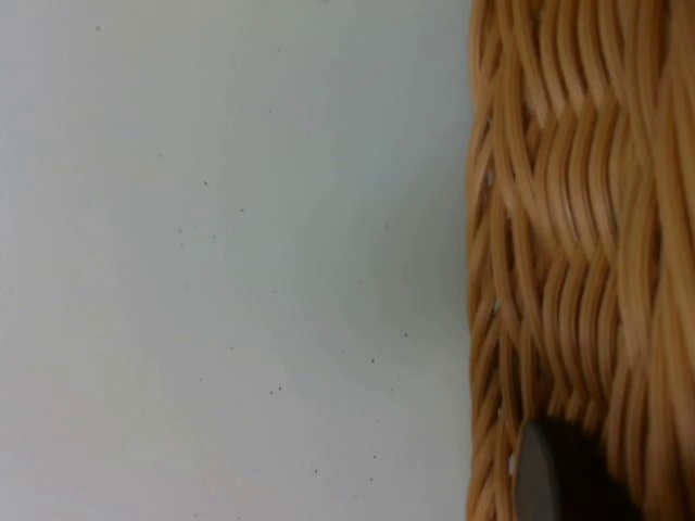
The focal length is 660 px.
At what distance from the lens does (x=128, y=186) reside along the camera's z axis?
0.549 ft

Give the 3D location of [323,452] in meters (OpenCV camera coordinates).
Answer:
(-0.009, 0.054, 0.201)

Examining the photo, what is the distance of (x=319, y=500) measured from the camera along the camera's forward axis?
0.666 feet

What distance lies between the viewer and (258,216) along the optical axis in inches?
7.27

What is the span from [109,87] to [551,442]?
128 millimetres

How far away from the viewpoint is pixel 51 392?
0.546 ft

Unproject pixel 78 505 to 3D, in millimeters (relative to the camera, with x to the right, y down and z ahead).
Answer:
(-71, 60, 174)

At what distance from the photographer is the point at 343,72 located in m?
0.188

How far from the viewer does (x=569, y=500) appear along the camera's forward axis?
88mm

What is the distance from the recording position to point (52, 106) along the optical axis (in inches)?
6.17

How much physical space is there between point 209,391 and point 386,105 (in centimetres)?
9.5

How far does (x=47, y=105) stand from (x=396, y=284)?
0.338ft

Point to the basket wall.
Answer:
(576, 216)

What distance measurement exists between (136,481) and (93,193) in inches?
3.04

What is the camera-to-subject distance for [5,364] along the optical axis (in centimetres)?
16.0
